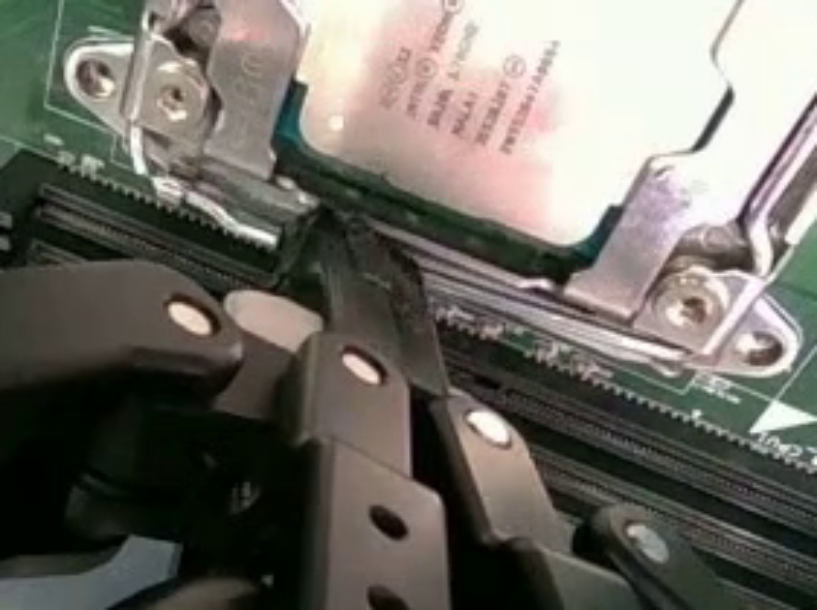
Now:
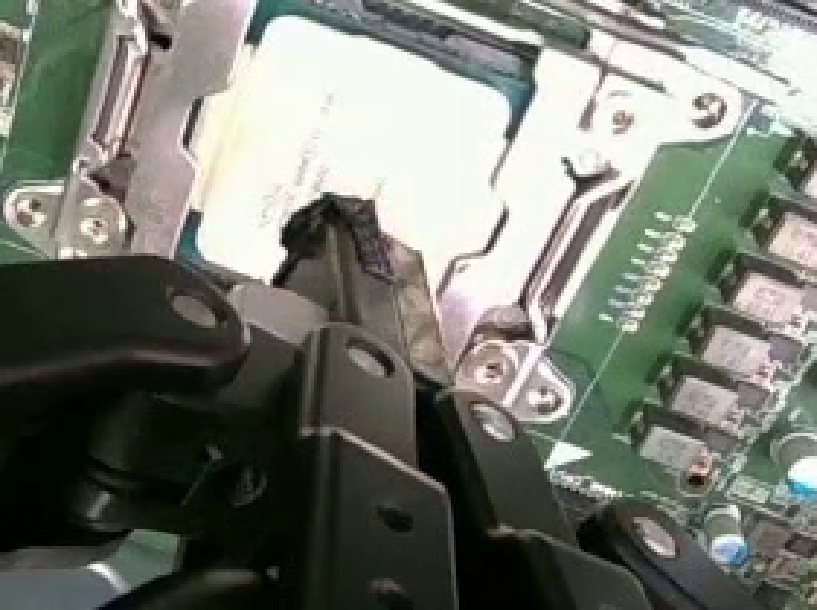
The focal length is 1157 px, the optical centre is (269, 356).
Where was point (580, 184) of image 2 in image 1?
out of view
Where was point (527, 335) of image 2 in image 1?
[744, 264]
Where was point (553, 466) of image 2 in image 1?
[764, 431]
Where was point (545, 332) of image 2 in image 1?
[770, 261]
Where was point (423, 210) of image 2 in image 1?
[606, 92]
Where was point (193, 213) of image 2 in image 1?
[295, 85]
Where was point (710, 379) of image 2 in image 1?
out of view
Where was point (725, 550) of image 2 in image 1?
out of view
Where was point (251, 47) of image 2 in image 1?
out of view
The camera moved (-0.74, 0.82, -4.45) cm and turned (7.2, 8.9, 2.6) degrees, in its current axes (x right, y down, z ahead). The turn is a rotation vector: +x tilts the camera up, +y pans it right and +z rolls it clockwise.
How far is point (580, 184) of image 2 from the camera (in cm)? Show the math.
Same point in image 1: out of view, so can't triangulate
Estimated depth ~ 17.9 cm
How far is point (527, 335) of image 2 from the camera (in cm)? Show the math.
Same point in image 1: (744, 264)
Lens distortion: small
With the camera's turn undone = (744, 264) rotated by (-7.2, -8.9, -2.6) degrees = (543, 394)
Disparity in y = 394 - 335 = 59 px
Pixels from centre = 394 - 356 = 38 px
Depth = (focal length * move down - pixels from centre * move ahead) / disparity = (1157 * 0.82 - 38 * (-4.45)) / 59 = (948.74 - (-169.1)) / 59 = 1117.84 / 59 = 18.9 cm
